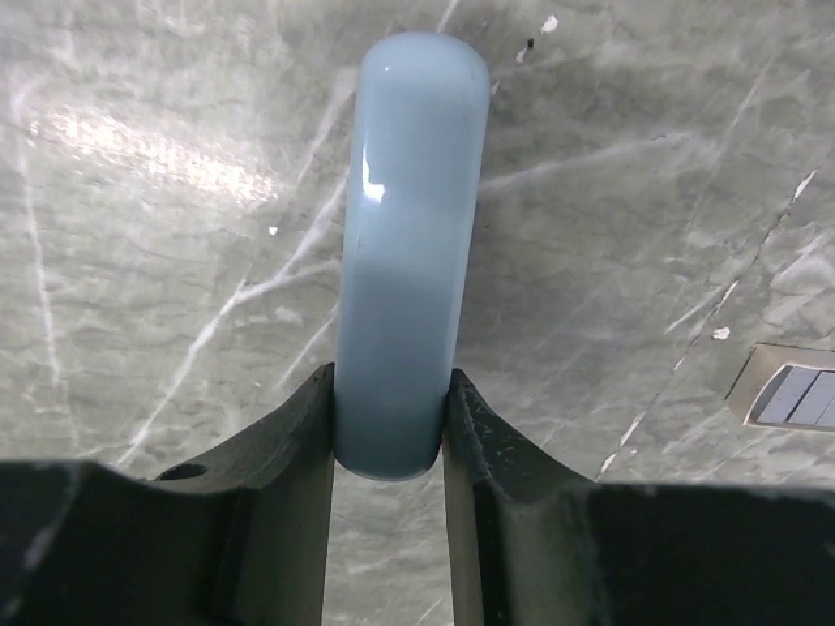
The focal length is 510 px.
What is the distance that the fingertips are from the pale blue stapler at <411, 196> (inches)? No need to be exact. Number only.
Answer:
2
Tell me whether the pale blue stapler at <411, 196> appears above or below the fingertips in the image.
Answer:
above
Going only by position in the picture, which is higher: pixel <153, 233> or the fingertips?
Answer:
pixel <153, 233>
